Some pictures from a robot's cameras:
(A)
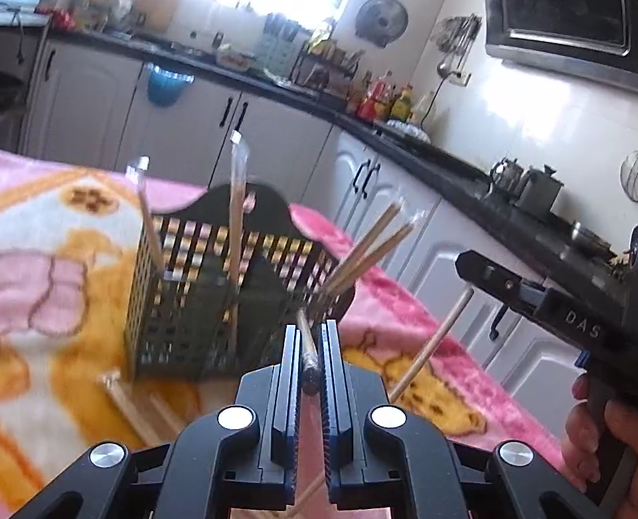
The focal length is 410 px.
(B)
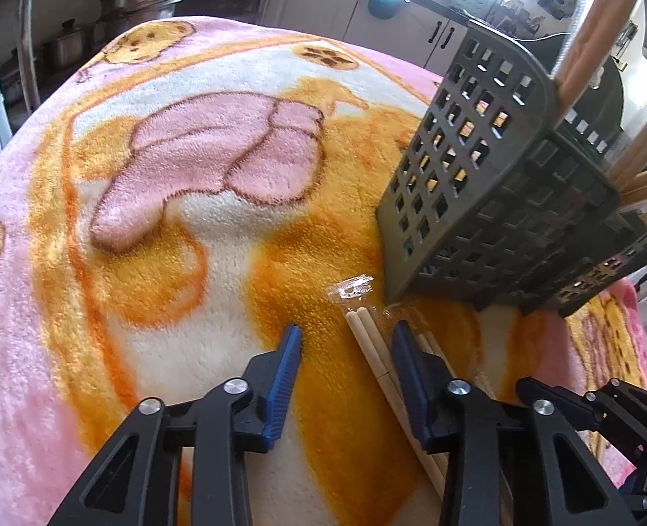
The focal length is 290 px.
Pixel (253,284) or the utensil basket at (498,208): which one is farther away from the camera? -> Pixel (253,284).
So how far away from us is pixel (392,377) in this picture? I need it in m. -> ~0.11 m.
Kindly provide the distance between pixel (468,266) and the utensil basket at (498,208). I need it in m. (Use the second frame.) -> ~0.04 m.
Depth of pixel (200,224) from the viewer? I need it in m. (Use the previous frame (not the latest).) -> ~0.33 m.
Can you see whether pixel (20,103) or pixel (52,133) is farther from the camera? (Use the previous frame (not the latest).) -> Pixel (52,133).
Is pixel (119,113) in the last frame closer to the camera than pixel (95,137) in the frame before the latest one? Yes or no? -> Yes.
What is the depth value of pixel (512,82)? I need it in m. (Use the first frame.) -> ~1.49 m.
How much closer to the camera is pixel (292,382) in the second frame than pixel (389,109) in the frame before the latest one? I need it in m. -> 1.84 m.
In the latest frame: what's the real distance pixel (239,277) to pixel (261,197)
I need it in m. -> ~0.05 m.
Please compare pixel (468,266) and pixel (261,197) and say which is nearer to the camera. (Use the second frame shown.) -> Pixel (468,266).
